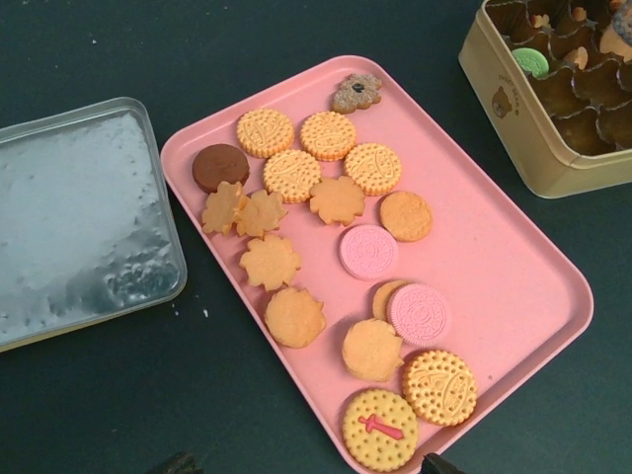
> Please compute the straight-line distance between the spot at pixel x=600, y=202 and the spot at pixel x=495, y=353. Use cm.
~17.0 cm.
> Please estimate how far the spot at pixel x=29, y=337 lies from the spot at pixel x=406, y=192. Use cm.
~29.1 cm.
> Which one's further back, the spot at pixel x=29, y=337 or the spot at pixel x=494, y=119?
The spot at pixel x=494, y=119.
